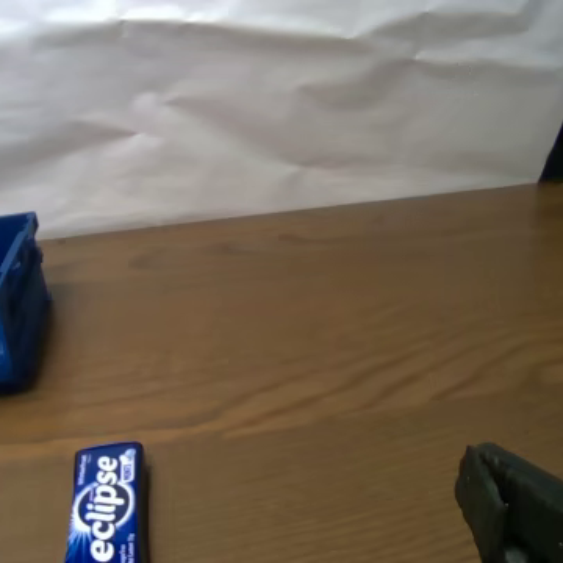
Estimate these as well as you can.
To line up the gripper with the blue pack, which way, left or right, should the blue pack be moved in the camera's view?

right

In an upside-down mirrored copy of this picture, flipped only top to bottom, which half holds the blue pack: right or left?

left

